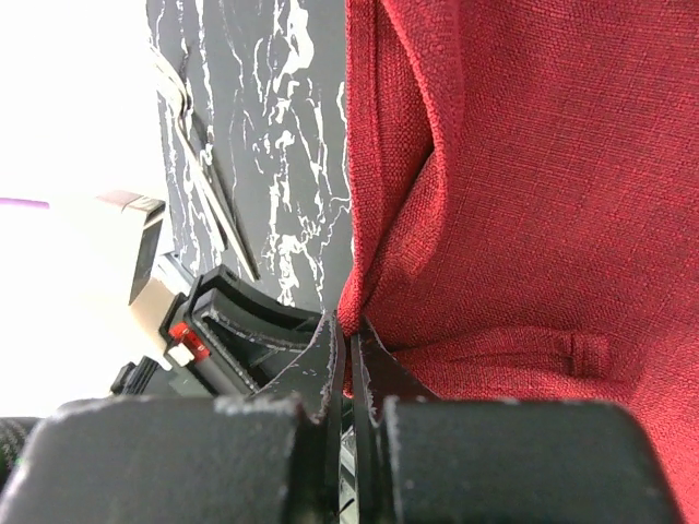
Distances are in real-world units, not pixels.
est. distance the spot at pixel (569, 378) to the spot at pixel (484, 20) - 0.121 meters.
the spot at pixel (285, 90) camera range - 0.274 meters.
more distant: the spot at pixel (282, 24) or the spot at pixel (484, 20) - The spot at pixel (282, 24).
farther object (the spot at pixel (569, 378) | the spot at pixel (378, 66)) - The spot at pixel (569, 378).
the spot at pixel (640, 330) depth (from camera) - 0.146 meters.
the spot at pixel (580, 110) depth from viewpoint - 0.129 meters.
